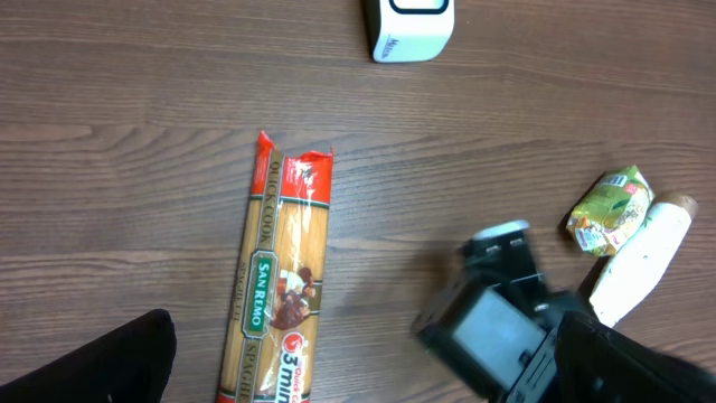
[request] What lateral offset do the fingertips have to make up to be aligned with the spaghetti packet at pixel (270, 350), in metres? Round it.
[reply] Left by 0.08 metres
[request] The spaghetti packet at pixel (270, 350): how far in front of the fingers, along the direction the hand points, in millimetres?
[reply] 164 millimetres
